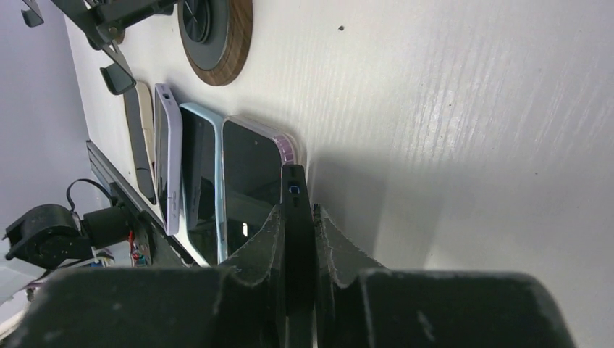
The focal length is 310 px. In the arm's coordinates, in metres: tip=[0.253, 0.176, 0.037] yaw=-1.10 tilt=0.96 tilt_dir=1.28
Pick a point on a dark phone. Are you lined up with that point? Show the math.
Dark phone: at (250, 174)
Going straight down, the gripper lands at: (342, 195)
Offset right in the picture ≈ -0.073 m
Offset up in the picture ≈ -0.001 m
Picture right, in the arm's axes = (cos(yaw), sin(yaw)) = (cos(-1.10), sin(-1.10)) = (0.454, -0.891)
Picture up, in the arm's axes = (-sin(yaw), cos(yaw)) = (0.891, 0.454)
Move = offset right × picture right + offset up × picture up = -0.073 × (0.454, -0.891) + (-0.001) × (0.891, 0.454) = (-0.034, 0.065) m
Goal = tip + move = (0.253, 0.176) + (-0.034, 0.065) = (0.219, 0.241) m
Distance to move = √((-0.034)² + 0.065²) = 0.073 m
Lined up (within 0.02 m)? 0.073 ≥ 0.02, so no
